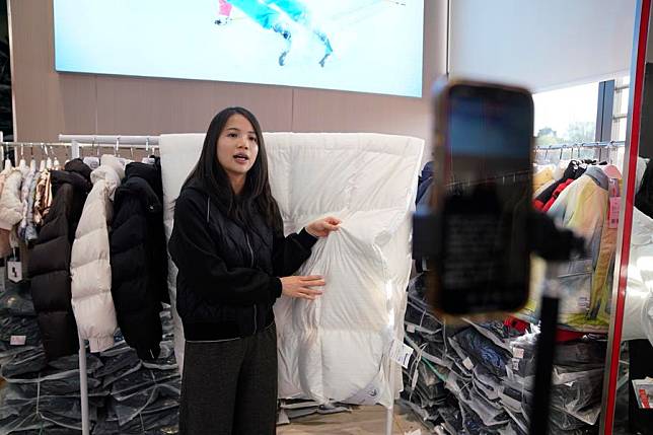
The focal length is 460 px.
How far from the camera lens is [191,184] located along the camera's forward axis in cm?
126

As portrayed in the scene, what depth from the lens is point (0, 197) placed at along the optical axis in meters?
1.51

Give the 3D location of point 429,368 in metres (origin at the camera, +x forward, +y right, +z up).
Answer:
(2.11, 0.47, -0.69)

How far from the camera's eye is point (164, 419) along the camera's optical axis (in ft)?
6.14

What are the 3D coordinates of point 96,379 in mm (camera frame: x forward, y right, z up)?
(1804, -892, -630)

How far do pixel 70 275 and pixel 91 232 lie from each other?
0.52ft

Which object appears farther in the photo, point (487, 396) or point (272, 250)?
point (487, 396)

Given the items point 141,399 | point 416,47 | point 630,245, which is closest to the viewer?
point 416,47

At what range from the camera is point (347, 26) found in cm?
212

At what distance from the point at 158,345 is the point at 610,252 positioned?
54.1 inches

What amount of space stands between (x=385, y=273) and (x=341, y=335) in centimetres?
24

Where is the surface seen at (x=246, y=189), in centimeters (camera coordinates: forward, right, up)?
(133, -23, 8)

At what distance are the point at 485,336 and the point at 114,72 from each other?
2.00 meters

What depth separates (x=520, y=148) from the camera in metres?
0.23

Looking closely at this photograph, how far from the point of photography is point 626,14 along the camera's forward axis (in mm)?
932

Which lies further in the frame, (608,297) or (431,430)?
(431,430)

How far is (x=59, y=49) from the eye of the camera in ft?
6.86

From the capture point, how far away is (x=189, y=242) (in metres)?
1.18

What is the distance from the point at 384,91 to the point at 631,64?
831 millimetres

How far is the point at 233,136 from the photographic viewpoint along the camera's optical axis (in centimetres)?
126

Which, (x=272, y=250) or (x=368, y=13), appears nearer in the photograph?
(x=272, y=250)

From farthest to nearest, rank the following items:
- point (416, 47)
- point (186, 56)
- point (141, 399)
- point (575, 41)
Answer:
point (186, 56) → point (141, 399) → point (416, 47) → point (575, 41)

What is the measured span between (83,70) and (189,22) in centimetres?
53
